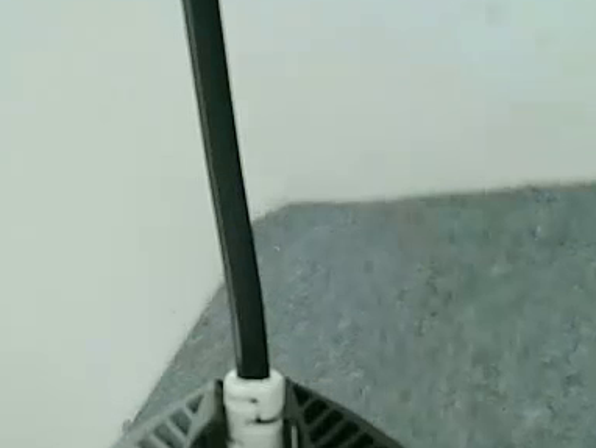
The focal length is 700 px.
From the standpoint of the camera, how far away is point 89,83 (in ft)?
2.011

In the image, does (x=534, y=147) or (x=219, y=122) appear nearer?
(x=219, y=122)

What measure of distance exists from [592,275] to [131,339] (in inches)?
15.71

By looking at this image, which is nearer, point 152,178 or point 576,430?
point 576,430

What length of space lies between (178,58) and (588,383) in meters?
0.477

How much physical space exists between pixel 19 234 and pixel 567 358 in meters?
0.421

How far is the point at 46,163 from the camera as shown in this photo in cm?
57.1

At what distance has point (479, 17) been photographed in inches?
25.10

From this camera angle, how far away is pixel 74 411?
0.578 m

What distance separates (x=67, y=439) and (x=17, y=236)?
0.171 meters

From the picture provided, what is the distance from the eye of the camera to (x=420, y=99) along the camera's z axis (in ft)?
2.290

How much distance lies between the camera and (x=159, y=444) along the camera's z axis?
104 millimetres

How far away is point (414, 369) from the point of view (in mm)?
552

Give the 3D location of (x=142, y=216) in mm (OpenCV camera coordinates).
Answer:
(-143, -7, 657)

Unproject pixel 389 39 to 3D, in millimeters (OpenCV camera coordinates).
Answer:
(86, -171, 675)

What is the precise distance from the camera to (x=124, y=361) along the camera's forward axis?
2.059 feet

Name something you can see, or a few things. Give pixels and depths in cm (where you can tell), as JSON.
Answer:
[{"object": "stiff black cable", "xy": [220, 169]}, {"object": "grey carpet", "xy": [484, 292], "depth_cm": 59.4}]

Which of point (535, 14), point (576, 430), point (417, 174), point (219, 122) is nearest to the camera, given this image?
point (219, 122)
